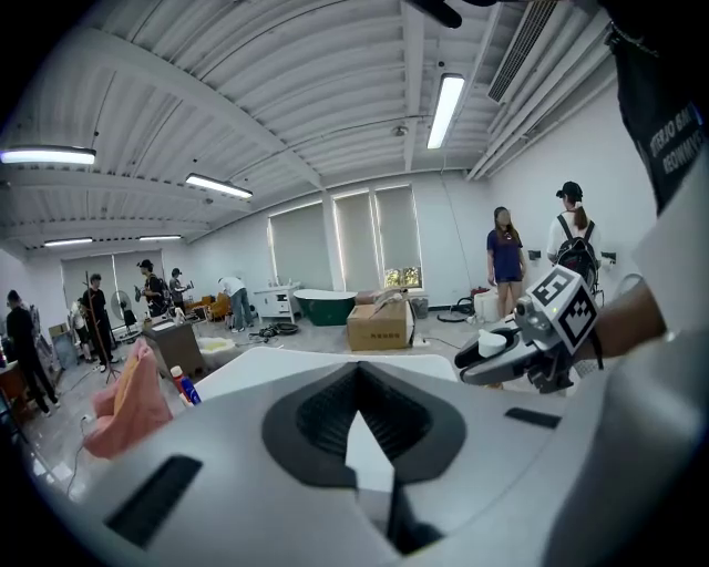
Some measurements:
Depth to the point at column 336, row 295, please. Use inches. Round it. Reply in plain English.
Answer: The point at column 336, row 295 lies at roughly 123 inches from the camera.
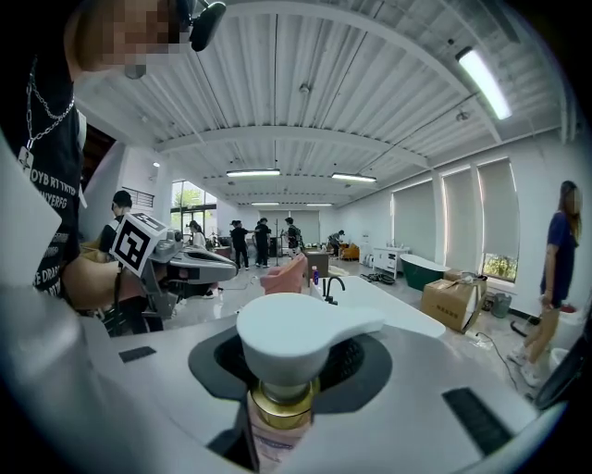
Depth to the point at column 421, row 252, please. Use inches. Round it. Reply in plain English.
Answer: The point at column 421, row 252 lies at roughly 112 inches from the camera.
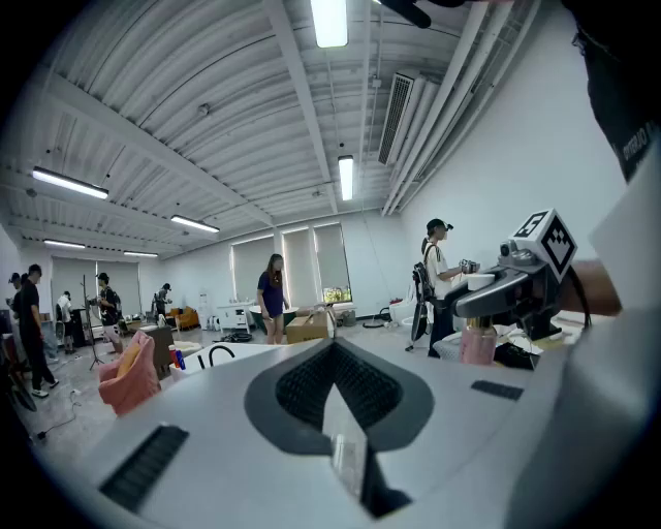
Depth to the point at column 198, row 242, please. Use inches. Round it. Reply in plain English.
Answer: The point at column 198, row 242 lies at roughly 166 inches from the camera.
